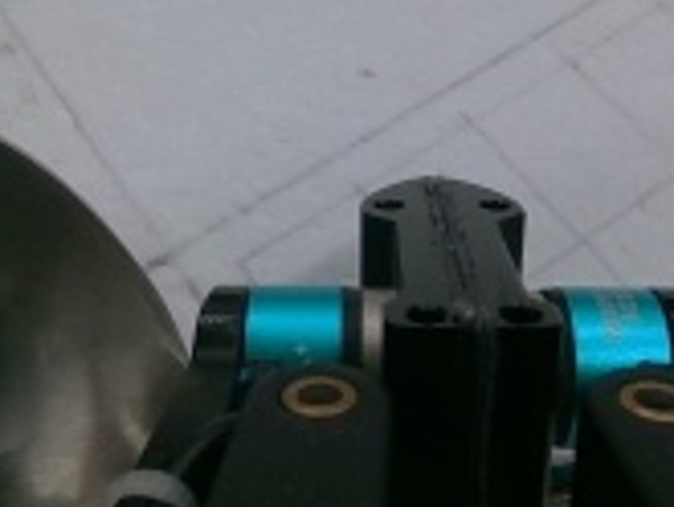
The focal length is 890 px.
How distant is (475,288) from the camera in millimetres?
79

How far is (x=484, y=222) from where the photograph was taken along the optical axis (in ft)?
0.293

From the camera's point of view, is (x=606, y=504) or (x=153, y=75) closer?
(x=606, y=504)

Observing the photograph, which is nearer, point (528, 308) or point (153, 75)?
point (528, 308)

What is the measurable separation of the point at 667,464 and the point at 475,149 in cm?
7.1

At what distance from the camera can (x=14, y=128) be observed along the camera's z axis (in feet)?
0.425

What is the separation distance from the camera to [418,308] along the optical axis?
0.252 ft

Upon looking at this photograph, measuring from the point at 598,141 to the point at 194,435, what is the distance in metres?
0.080

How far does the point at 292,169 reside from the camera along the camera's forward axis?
0.125m

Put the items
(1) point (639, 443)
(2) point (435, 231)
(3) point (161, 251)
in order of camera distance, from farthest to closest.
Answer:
(3) point (161, 251) → (2) point (435, 231) → (1) point (639, 443)

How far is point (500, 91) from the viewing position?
13.1 cm

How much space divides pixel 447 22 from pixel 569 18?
0.019m

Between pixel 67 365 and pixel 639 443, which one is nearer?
pixel 639 443

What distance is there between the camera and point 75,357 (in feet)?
0.315

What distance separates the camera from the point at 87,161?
4.98 inches

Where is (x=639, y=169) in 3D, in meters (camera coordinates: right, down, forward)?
(0.043, -0.012, 0.125)

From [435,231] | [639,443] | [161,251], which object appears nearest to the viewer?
[639,443]

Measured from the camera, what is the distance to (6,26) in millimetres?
139

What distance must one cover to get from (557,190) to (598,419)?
0.197ft

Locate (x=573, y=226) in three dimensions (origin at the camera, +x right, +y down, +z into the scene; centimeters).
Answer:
(3.2, -0.4, 12.0)

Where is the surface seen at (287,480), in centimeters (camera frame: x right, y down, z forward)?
(-0.3, 1.5, 6.1)

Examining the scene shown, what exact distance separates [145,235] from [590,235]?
6.0cm
